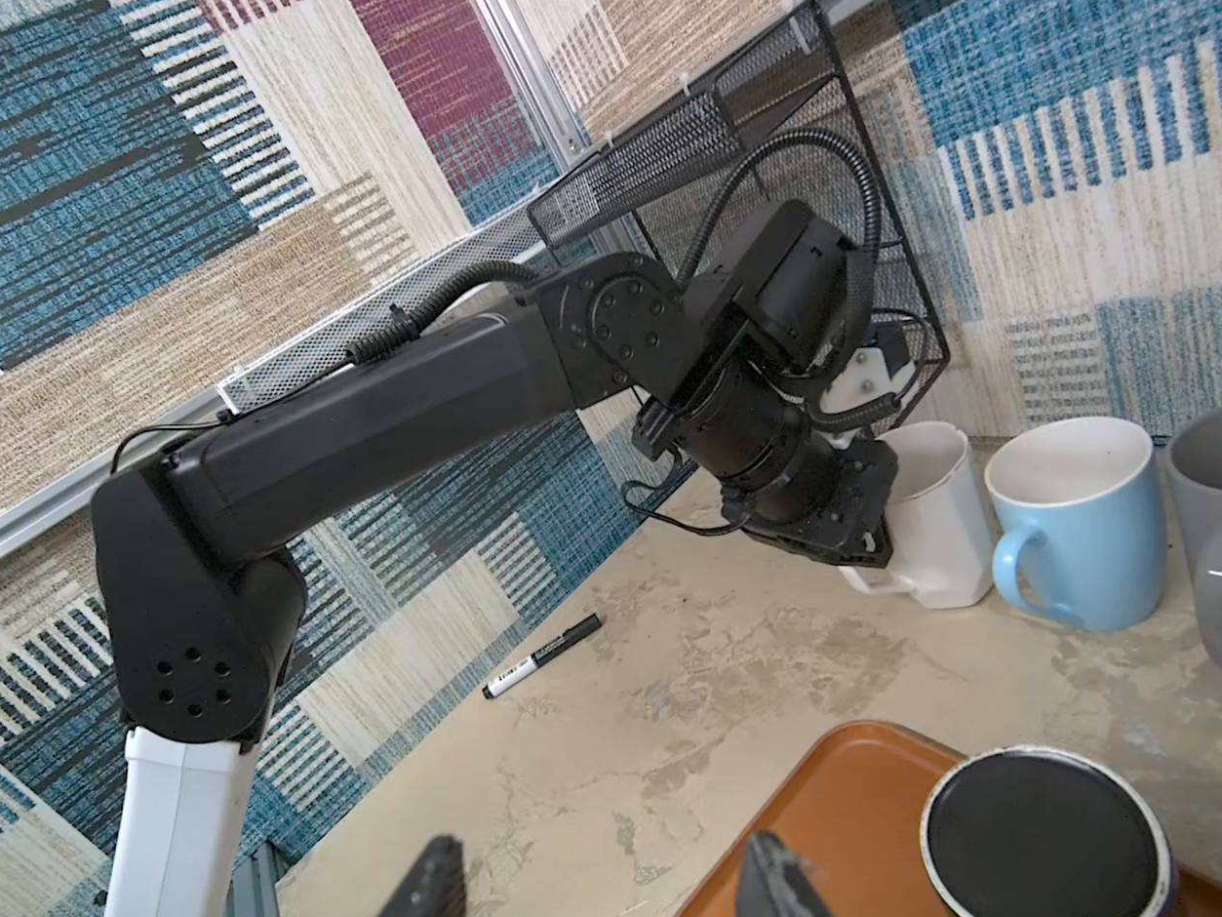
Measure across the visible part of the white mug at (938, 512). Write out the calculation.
Physical size ≈ 11.2 cm
Opposite edges: (909, 595), (966, 435)
Size in the image = √((966 − 909)² + (595 − 435)²) = 170 px
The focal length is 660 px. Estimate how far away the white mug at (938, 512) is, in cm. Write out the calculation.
Depth = focal length × physical size / size in the image = 660 × 11.2 / 170 = 43.5 cm
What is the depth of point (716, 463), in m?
0.36
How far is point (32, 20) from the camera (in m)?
0.58
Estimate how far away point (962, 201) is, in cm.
53.8
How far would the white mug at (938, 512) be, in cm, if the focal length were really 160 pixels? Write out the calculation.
Depth = focal length × physical size / size in the image = 160 × 11.2 / 170 = 10.5 cm
